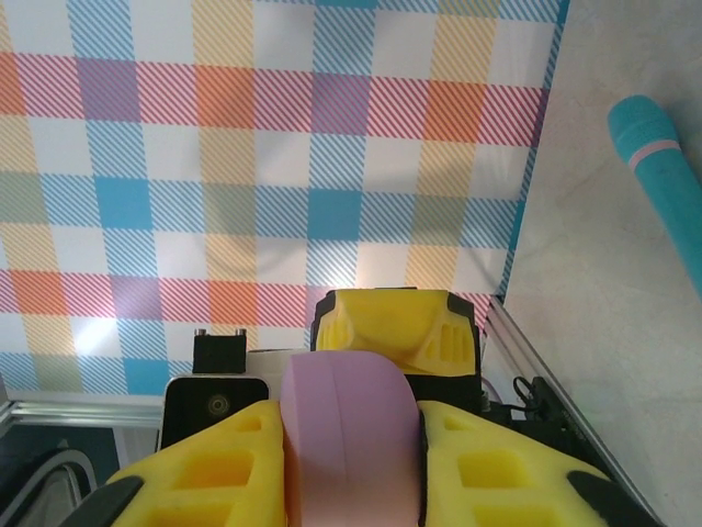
### How far is point (x=213, y=294) located from the teal cylinder @ (x=658, y=165)?
Options: 47.1 cm | 66.4 cm
66.4 cm

### does point (x=143, y=179) sit closer to the lens than the teal cylinder @ (x=658, y=165) does
Options: Yes | No
No

### Can you tell how far point (x=652, y=144) is from the camera?
Options: 18.9 cm | 10.1 cm | 5.4 cm | 35.4 cm
35.4 cm

### Who's closer to the camera, point (x=532, y=99) or point (x=213, y=294)?
Options: point (x=532, y=99) | point (x=213, y=294)
point (x=532, y=99)

